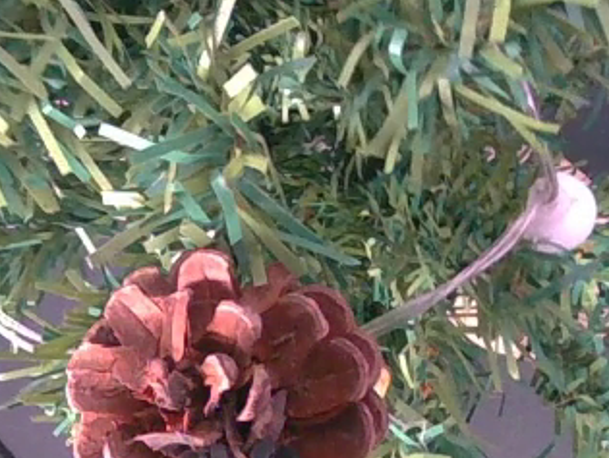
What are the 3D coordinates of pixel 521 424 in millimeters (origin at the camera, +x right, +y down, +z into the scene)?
(103, 94, 378)

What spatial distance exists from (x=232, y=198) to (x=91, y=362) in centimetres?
3.6

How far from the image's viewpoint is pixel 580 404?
18.6cm

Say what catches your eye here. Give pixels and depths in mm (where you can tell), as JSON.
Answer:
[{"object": "brown pine cone", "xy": [227, 379], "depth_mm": 94}, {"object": "branches", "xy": [186, 85]}]

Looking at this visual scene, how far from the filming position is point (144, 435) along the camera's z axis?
0.317 feet

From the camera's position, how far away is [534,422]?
1.232 ft

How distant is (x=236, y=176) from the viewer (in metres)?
0.123

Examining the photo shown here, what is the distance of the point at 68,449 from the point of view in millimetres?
567

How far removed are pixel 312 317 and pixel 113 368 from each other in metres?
0.027

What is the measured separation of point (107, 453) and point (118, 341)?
0.015 m

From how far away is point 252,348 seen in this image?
0.323 feet

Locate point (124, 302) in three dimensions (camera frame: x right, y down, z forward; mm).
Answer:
(-24, 10, 101)

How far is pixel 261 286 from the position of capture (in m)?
0.106

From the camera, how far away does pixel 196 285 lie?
9.8 cm
